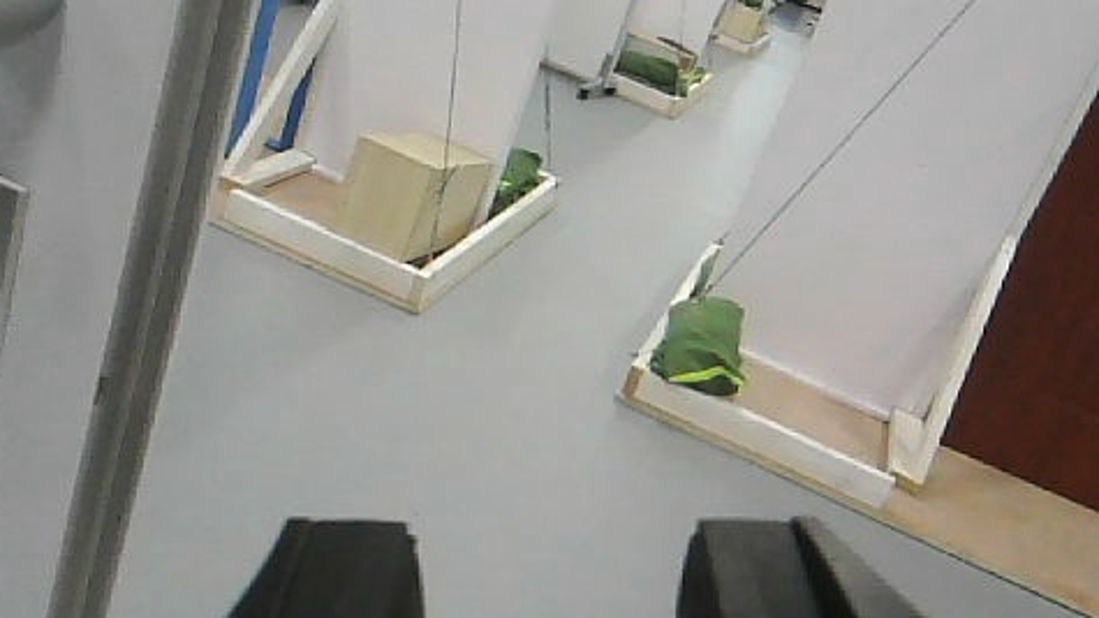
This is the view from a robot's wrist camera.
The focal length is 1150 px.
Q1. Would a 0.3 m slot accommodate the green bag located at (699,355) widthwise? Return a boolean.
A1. true

